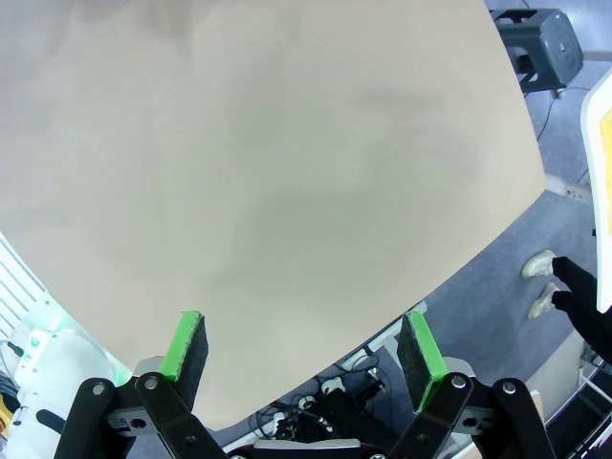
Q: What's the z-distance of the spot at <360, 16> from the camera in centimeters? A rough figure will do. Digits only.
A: 29
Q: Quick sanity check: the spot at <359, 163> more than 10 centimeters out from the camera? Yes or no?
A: Yes
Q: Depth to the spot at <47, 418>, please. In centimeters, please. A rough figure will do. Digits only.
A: 29
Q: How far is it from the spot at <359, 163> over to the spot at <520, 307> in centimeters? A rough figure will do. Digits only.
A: 203
